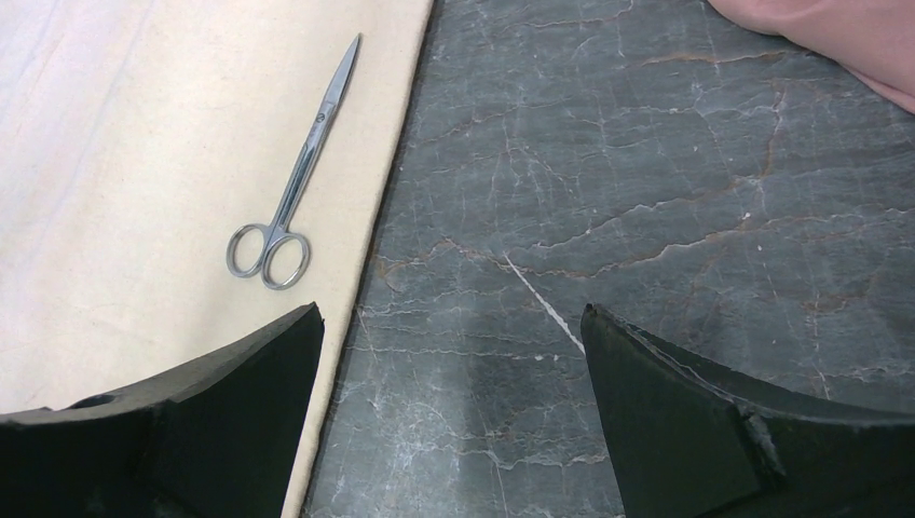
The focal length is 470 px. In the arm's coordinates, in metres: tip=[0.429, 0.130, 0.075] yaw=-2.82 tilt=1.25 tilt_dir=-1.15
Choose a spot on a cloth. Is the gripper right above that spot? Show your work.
Cloth: at (163, 91)
Spot straight below the gripper: (492, 345)
Gap right in the image ≈ -0.228 m
Gap up in the image ≈ 0.188 m
Image right, in the arm's axes = (cos(yaw), sin(yaw)) = (cos(-2.82), sin(-2.82)) = (-0.949, -0.316)
Image up, in the arm's axes = (-sin(yaw), cos(yaw)) = (0.316, -0.949)
Move = gap right × image right + gap up × image up = -0.228 × (-0.949, -0.316) + 0.188 × (0.316, -0.949) = (0.276, -0.106) m
Target = tip + move = (0.429, 0.130) + (0.276, -0.106) = (0.705, 0.024) m
Length of the move = √(0.276² + (-0.106)²) = 0.296 m
Lined up (within 0.02 m)? 0.296 ≥ 0.02, so no
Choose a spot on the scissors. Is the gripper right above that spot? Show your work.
Scissors: at (274, 231)
Spot straight below the gripper: (492, 345)
Gap right in the image ≈ -0.120 m
Gap up in the image ≈ 0.067 m
Image right, in the arm's axes = (cos(yaw), sin(yaw)) = (cos(-2.82), sin(-2.82)) = (-0.949, -0.316)
Image up, in the arm's axes = (-sin(yaw), cos(yaw)) = (0.316, -0.949)
Move = gap right × image right + gap up × image up = -0.120 × (-0.949, -0.316) + 0.067 × (0.316, -0.949) = (0.135, -0.026) m
Target = tip + move = (0.429, 0.130) + (0.135, -0.026) = (0.564, 0.104) m
Length of the move = √(0.135² + (-0.026)²) = 0.137 m
Lined up (within 0.02 m)? 0.137 ≥ 0.02, so no
